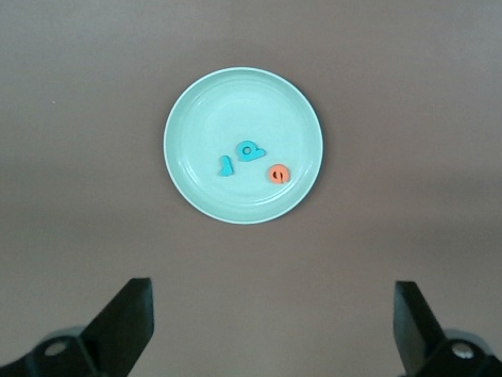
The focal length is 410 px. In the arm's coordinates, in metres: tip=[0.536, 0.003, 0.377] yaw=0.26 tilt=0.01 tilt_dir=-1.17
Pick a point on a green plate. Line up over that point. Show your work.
Green plate: pixel (212, 107)
Going straight down, the gripper lands at: (292, 149)
Offset right in the image ≈ -0.101 m
Offset up in the image ≈ 0.055 m
Image right, in the arm's axes = (cos(yaw), sin(yaw)) = (cos(0.26), sin(0.26)) = (0.966, 0.257)
Image up, in the arm's axes = (-sin(yaw), cos(yaw)) = (-0.257, 0.966)
Move = offset right × image right + offset up × image up = -0.101 × (0.966, 0.257) + 0.055 × (-0.257, 0.966) = (-0.112, 0.027) m
New position = tip + move = (0.536, 0.003) + (-0.112, 0.027) = (0.424, 0.030) m
Distance to move = √((-0.112)² + 0.027²) = 0.115 m
Lined up already (within 0.02 m)? 0.115 ≥ 0.02, so no
